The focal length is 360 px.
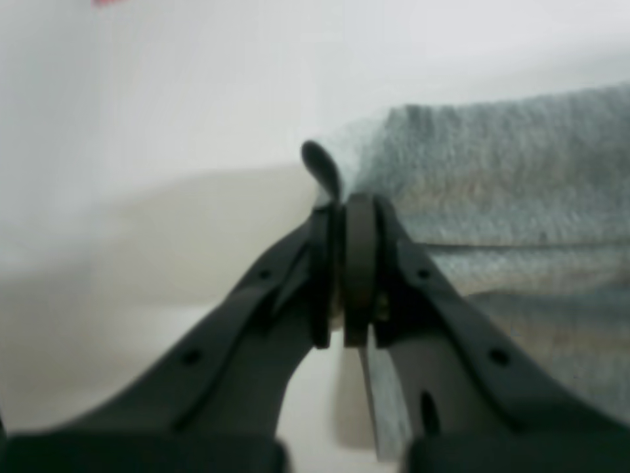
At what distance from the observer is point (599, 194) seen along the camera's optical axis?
0.148 m

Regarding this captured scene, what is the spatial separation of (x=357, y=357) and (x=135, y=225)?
0.164 m

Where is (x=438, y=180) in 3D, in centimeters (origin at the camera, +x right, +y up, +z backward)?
(5.7, 2.6, -16.1)

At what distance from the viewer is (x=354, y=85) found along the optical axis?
0.647 feet

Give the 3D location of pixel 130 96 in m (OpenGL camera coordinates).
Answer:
(-0.114, 0.087, -0.236)

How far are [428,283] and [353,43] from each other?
16.5cm

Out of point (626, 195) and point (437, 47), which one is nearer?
point (626, 195)

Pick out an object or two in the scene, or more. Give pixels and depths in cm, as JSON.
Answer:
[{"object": "T-shirt", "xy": [578, 198], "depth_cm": 15.1}]

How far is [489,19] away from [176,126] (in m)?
0.187

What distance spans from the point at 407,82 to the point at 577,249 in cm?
12.0

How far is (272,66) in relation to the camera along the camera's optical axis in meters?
0.209

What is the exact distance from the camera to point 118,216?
245mm

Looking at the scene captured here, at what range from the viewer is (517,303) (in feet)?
0.542

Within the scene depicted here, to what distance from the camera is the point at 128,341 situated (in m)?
0.251

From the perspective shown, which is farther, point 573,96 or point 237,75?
point 237,75

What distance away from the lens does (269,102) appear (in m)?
0.211

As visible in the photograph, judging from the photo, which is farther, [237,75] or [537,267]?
[237,75]

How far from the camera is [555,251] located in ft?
0.510
